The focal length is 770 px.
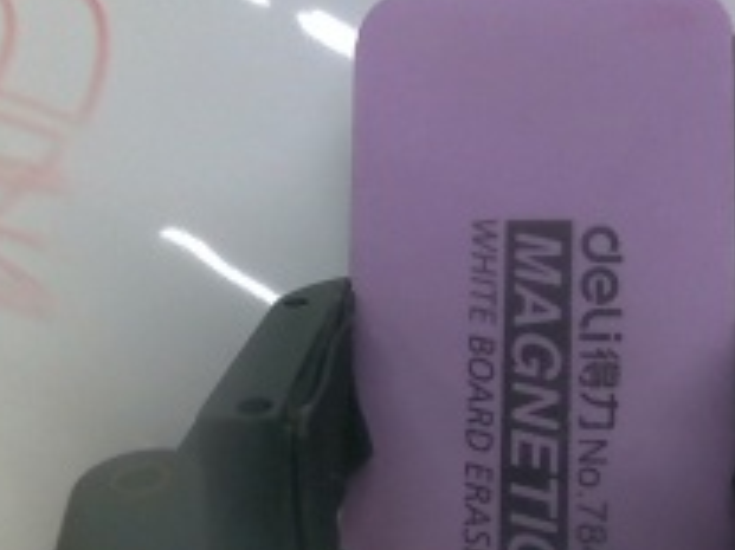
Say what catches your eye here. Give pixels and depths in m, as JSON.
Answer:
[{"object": "purple eraser", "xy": [545, 292], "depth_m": 0.083}]

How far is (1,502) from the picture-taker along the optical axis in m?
0.139

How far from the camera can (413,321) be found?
8.6cm

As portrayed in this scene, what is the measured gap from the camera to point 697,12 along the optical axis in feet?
0.272

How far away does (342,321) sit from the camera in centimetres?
8.6

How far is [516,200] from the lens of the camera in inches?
3.35

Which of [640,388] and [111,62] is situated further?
[111,62]

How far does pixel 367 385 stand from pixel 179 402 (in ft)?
0.184

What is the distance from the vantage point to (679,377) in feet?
0.254

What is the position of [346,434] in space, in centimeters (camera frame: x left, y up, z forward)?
(0.2, -1.7, 8.4)

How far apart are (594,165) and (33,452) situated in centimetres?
10.7

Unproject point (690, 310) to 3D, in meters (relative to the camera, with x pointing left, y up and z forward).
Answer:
(-0.034, -0.004, 0.078)

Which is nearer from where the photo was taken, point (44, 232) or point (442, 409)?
point (442, 409)

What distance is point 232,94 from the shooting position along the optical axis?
0.137m

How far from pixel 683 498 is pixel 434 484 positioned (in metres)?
0.026

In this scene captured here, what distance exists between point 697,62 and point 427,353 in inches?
1.74

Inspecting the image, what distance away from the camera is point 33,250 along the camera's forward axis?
0.469 ft
